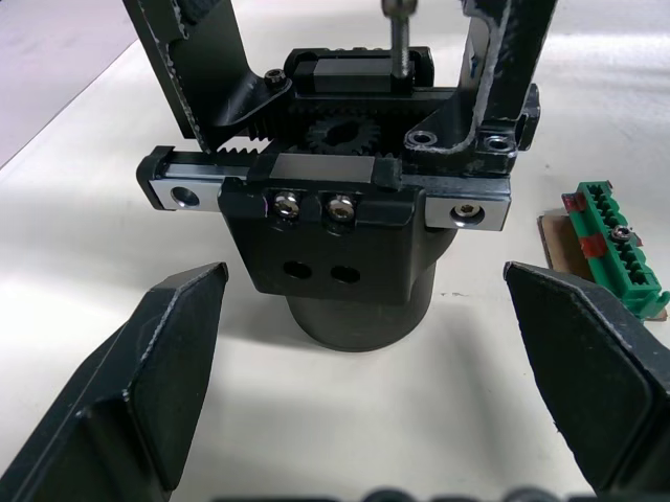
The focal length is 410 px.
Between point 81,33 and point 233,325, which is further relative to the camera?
point 81,33

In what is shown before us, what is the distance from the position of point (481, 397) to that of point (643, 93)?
157mm

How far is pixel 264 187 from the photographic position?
0.246ft

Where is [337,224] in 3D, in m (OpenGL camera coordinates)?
(0.001, 0.004, -0.074)

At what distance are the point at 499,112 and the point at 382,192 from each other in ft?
0.081

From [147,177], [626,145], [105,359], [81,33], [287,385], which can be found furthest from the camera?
[81,33]

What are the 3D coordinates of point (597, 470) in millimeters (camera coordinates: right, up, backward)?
(45, -37, -67)

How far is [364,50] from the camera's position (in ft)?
0.327

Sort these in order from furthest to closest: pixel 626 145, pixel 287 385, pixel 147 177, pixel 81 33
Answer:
pixel 81 33 > pixel 626 145 > pixel 287 385 > pixel 147 177

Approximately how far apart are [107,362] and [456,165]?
0.067 meters

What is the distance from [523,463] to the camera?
0.093 meters

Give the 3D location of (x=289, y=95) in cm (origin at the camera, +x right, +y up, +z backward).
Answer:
(-1.0, 3.6, -9.7)

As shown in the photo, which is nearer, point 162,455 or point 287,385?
point 162,455

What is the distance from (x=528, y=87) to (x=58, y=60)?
32.9 cm

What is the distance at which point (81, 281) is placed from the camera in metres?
0.148

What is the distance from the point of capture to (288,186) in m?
0.074

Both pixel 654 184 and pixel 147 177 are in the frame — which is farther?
pixel 654 184

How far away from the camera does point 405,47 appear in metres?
0.084

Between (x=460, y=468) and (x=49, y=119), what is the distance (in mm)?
266

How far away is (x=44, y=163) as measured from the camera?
0.673 ft

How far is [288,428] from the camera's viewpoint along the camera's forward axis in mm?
106

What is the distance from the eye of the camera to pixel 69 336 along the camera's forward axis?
0.438 feet

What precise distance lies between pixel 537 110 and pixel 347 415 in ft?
0.278
